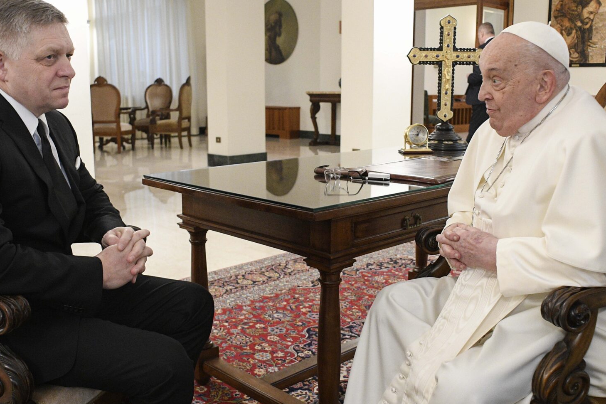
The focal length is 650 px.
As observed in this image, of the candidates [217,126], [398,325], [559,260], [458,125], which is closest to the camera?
[559,260]

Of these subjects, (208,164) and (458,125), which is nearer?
(208,164)

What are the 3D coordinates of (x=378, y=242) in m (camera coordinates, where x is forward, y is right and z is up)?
(2.25, 0.26, -0.14)

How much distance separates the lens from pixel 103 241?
6.66 feet

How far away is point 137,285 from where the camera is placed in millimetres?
2037

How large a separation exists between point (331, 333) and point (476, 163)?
2.41 feet

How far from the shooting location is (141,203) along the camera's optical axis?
6652 millimetres

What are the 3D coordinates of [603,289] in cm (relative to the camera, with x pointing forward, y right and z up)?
(160, 73, -21)

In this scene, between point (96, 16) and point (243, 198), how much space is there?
12.0 m

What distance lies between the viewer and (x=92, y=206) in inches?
86.8

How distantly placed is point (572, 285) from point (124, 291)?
4.22ft

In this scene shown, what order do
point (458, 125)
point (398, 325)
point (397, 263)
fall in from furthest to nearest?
1. point (458, 125)
2. point (397, 263)
3. point (398, 325)

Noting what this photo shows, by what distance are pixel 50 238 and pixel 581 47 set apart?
8878 mm

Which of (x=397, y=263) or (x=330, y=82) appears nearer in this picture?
(x=397, y=263)

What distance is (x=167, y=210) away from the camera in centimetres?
634

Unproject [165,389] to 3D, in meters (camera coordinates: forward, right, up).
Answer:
(1.66, -0.35, -0.48)

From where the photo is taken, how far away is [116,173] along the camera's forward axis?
872 centimetres

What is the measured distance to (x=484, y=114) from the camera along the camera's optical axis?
6.11 metres

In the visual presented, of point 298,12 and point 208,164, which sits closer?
point 208,164

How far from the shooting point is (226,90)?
359 inches

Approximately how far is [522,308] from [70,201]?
130 centimetres

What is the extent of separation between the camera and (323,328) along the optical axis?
7.17 ft

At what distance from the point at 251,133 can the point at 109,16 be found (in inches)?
215
